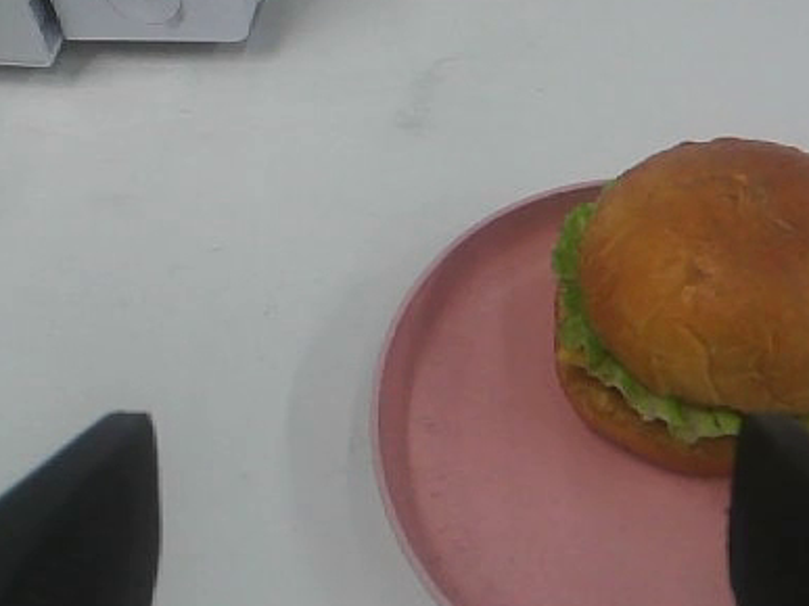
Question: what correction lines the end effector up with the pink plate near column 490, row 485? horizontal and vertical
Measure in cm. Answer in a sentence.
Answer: For a straight-on approach to the pink plate near column 490, row 485, shift the end effector 2.0 centimetres to the right and 15.4 centimetres down.

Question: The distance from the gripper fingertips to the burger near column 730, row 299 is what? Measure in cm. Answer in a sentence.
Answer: From the fingertips, the distance to the burger near column 730, row 299 comes to 20.2 centimetres.

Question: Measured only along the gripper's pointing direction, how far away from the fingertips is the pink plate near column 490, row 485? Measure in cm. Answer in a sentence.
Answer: The approach-axis offset between the TCP and the pink plate near column 490, row 485 is 21.3 centimetres.

